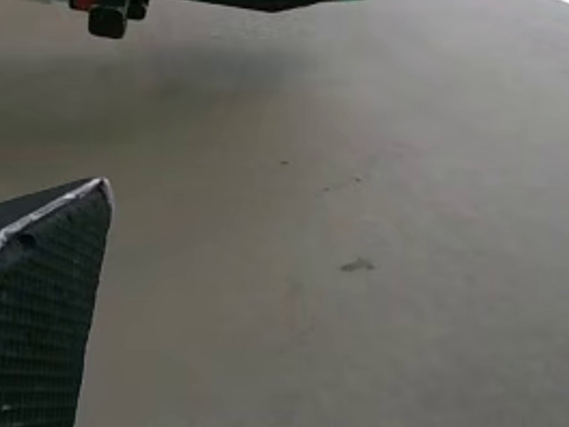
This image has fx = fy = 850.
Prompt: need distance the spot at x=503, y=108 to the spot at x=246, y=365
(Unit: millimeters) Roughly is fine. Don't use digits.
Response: one hundred forty-four millimetres

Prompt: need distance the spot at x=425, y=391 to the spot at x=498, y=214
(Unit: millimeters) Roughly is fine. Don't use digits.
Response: seventy millimetres

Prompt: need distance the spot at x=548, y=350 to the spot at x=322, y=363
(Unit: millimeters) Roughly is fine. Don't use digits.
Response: fifty-six millimetres

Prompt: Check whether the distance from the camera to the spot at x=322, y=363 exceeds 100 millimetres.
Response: yes

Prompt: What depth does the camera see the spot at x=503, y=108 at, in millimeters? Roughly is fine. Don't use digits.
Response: three hundred three millimetres

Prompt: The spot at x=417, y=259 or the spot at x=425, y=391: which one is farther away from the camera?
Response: the spot at x=417, y=259

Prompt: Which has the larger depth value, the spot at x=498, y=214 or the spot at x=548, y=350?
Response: the spot at x=498, y=214

